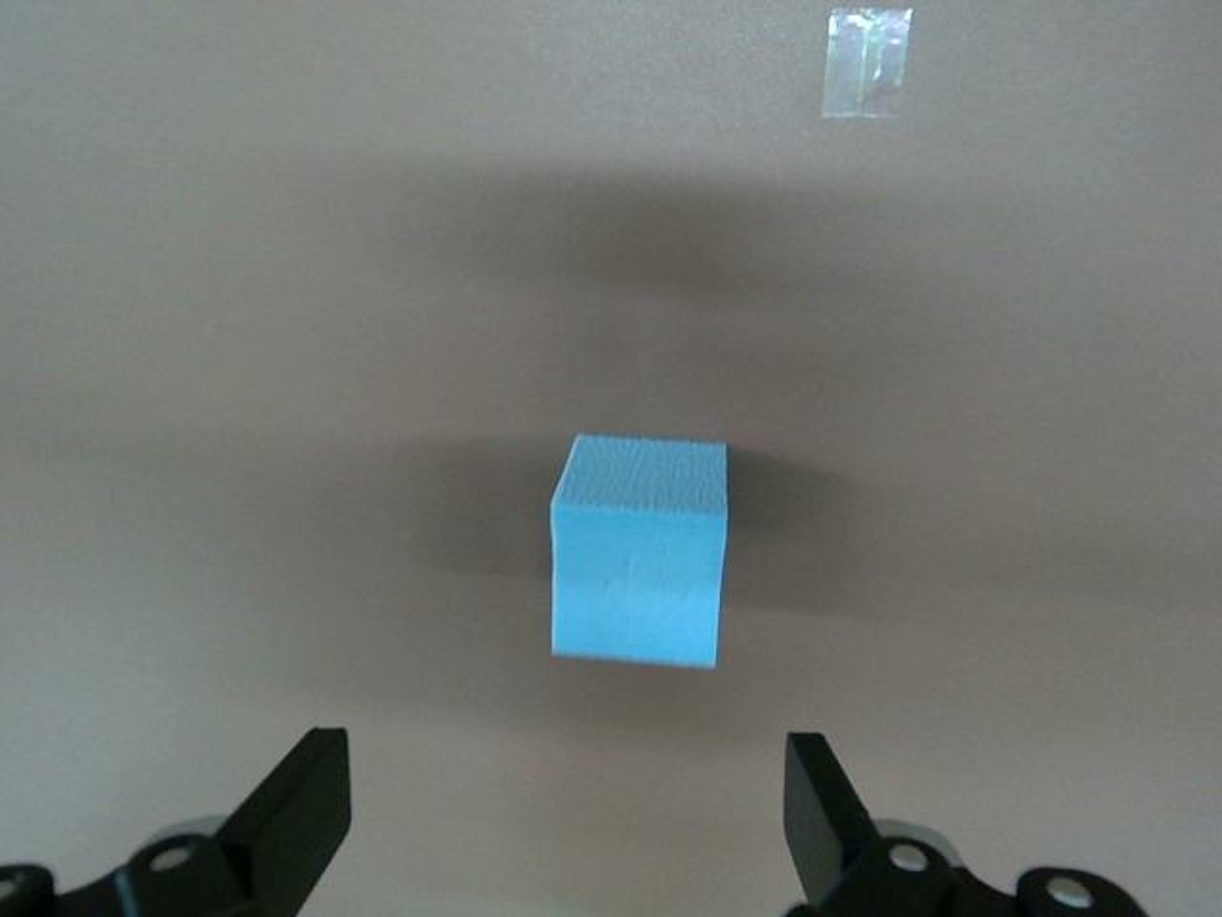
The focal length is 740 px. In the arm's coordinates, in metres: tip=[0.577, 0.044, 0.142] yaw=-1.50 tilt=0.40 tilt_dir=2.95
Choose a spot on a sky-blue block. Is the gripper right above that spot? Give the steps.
Sky-blue block: pixel (638, 505)
Spot straight below the gripper: (617, 518)
Error right in the image ≈ 0.006 m
Error up in the image ≈ 0.004 m
Image right, in the arm's axes = (cos(yaw), sin(yaw)) = (cos(-1.50), sin(-1.50)) = (0.071, -0.997)
Image up, in the arm's axes = (-sin(yaw), cos(yaw)) = (0.997, 0.071)
Move = error right * image right + error up * image up = 0.006 * (0.071, -0.997) + 0.004 * (0.997, 0.071) = (0.004, -0.006) m
Goal = tip + move = (0.577, 0.044) + (0.004, -0.006) = (0.581, 0.038) m
Distance to move = sqrt(0.004^2 + (-0.006)^2) = 0.007 m
Lined up (within 0.02 m)? 0.007 < 0.02, so yes
